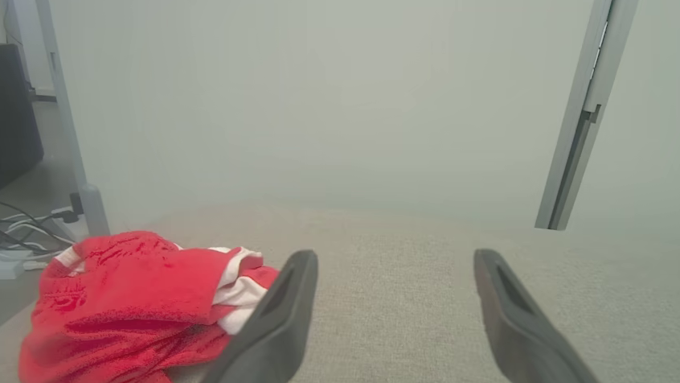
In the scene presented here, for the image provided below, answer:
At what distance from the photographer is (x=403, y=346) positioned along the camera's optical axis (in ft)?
0.88

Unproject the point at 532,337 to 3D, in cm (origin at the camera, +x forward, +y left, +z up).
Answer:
(6.8, -3.6, -2.7)

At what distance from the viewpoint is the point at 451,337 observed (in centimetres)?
27.6

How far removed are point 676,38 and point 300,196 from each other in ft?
2.43

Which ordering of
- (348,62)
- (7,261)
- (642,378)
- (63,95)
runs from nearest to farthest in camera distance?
(642,378) < (348,62) < (63,95) < (7,261)

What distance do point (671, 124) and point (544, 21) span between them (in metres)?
0.31

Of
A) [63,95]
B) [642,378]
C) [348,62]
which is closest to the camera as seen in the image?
[642,378]

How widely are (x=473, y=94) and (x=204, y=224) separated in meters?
0.50

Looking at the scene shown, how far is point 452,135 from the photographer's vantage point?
73.6 centimetres

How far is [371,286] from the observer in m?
0.34

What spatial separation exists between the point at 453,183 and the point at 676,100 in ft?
1.41

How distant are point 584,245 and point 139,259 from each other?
45.0cm

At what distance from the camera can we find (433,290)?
33.2 centimetres

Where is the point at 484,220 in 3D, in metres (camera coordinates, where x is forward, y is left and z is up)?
(0.774, -0.292, -0.058)

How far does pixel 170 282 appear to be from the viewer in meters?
0.26

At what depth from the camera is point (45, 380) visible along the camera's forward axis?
0.742ft

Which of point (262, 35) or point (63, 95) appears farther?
point (63, 95)

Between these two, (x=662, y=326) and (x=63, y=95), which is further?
(x=63, y=95)

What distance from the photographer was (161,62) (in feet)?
2.59

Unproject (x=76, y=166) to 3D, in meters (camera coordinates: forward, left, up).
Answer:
(0.890, 0.533, 0.048)

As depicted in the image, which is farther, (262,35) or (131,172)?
(131,172)

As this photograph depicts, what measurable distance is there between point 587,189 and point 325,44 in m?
0.57

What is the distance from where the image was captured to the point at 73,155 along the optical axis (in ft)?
2.88
